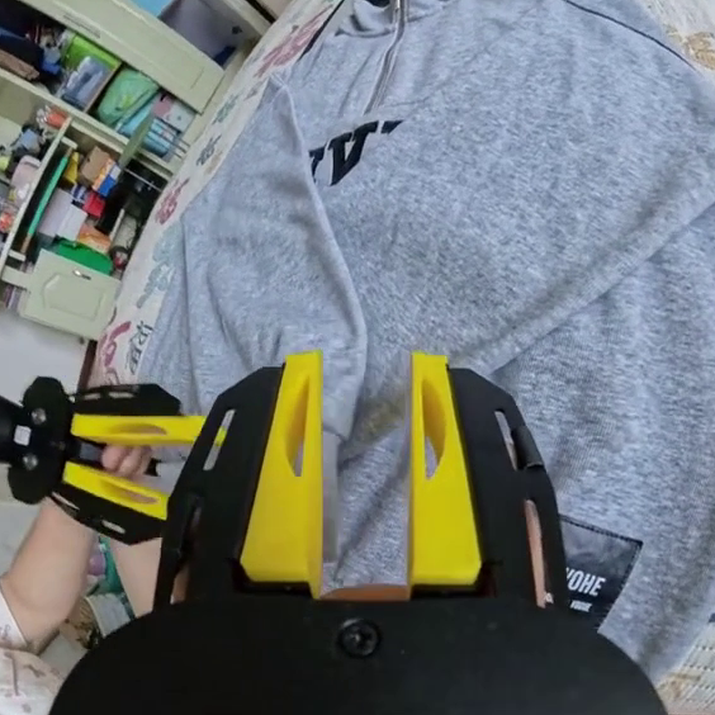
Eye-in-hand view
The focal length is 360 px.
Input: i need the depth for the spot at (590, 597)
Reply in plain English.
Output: The z-distance from the camera to the spot at (590, 597) is 15.2 cm.
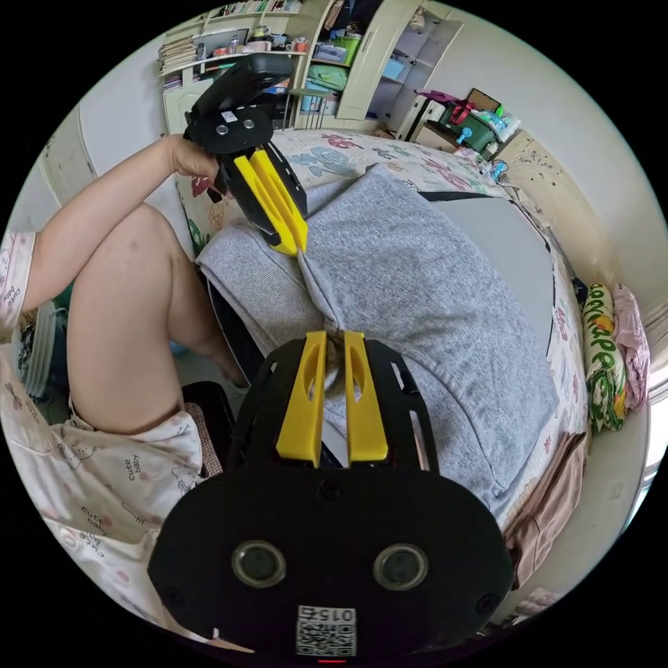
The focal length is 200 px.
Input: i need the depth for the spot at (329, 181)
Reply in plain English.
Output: The z-distance from the camera to the spot at (329, 181) is 30.3 cm.
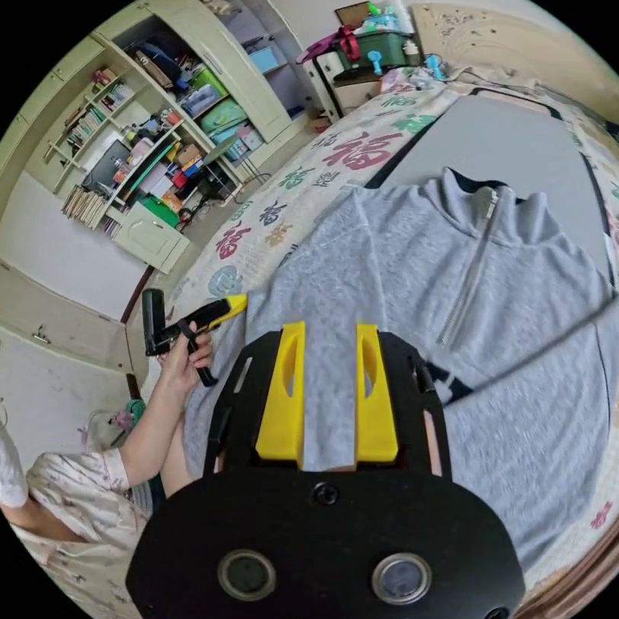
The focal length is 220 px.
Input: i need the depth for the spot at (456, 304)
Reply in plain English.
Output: The z-distance from the camera to the spot at (456, 304) is 26.4 cm.
